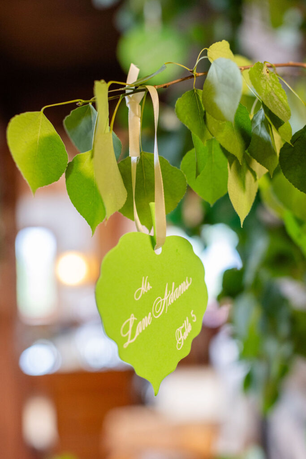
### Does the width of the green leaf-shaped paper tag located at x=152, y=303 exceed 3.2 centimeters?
Yep

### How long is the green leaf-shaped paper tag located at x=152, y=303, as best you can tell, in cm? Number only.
8.8

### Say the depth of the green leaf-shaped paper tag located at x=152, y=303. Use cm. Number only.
34.3

